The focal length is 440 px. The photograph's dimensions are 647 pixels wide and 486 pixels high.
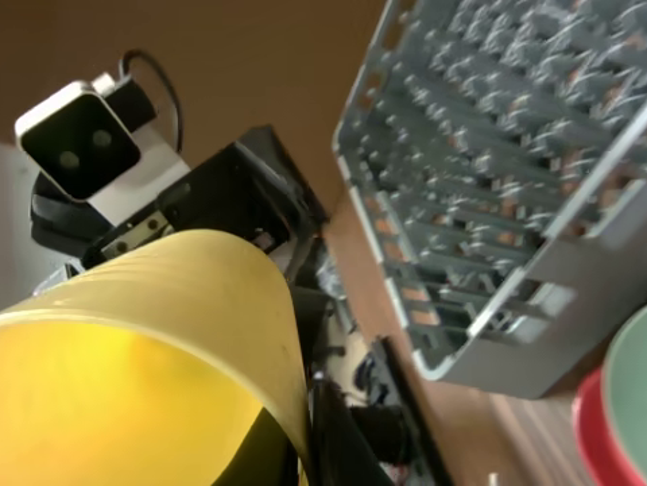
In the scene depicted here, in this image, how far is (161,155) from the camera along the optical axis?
22.0cm

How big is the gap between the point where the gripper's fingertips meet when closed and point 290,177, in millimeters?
124

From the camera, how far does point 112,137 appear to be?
0.20m

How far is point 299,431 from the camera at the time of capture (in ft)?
0.24

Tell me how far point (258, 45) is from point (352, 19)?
173mm

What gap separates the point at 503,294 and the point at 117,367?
25.9 centimetres

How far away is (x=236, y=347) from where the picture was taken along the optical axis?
7.6cm

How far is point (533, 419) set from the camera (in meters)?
0.39

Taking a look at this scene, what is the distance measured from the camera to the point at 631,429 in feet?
0.90

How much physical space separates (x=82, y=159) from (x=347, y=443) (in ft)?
0.62

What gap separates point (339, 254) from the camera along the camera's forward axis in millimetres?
887

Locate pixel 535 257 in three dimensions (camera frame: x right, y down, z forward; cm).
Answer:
(13.7, 0.9, 28.9)

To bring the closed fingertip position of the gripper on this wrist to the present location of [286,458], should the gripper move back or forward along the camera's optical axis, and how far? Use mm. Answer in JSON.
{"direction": "back", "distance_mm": 30}

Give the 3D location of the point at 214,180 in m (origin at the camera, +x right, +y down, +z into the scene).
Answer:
(-0.055, -0.032, 0.219)

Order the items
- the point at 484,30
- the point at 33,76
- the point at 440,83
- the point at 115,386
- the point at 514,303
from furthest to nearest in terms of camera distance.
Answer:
1. the point at 33,76
2. the point at 440,83
3. the point at 484,30
4. the point at 514,303
5. the point at 115,386

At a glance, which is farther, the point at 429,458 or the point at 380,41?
the point at 380,41

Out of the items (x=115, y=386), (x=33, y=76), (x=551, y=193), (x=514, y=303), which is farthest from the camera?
(x=33, y=76)

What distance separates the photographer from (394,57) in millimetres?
632

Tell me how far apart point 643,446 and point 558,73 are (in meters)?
0.31

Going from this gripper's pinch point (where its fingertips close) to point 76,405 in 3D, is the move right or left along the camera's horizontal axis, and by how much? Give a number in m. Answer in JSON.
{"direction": "left", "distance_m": 0.062}

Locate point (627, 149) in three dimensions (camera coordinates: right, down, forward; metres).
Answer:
(0.166, -0.051, 0.245)

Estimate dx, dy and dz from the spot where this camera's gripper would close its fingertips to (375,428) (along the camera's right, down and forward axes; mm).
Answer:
(64, 179, 411)

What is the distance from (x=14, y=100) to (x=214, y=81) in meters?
0.35

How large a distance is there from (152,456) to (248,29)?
76.8 centimetres

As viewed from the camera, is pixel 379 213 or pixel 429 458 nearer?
pixel 429 458

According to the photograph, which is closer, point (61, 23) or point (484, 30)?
point (484, 30)

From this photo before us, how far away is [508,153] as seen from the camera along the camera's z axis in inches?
16.88
